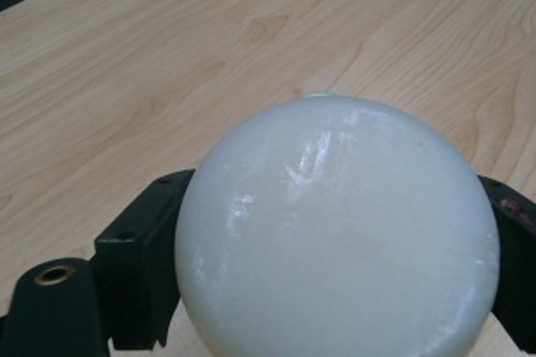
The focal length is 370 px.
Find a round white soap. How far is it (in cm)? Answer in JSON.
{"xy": [339, 246], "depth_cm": 6.7}
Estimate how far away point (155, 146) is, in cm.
24.2
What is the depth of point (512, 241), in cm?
7.5
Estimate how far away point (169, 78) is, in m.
0.269
